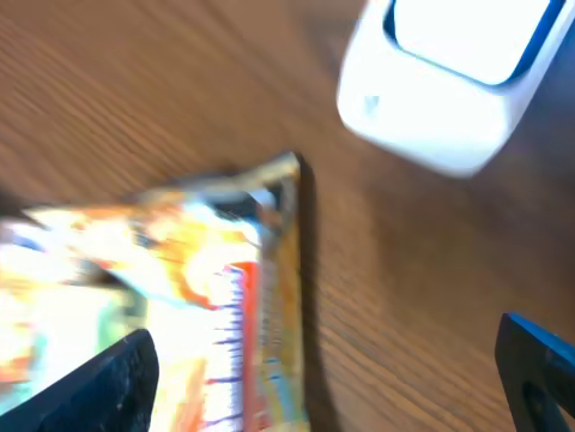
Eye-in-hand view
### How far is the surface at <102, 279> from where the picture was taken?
21.2 cm

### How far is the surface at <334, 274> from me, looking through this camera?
23.2 cm

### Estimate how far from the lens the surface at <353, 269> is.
23.1 cm

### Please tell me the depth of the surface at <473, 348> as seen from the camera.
21.6 cm

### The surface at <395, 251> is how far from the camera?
23.0 cm

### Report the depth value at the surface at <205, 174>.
25.3 cm

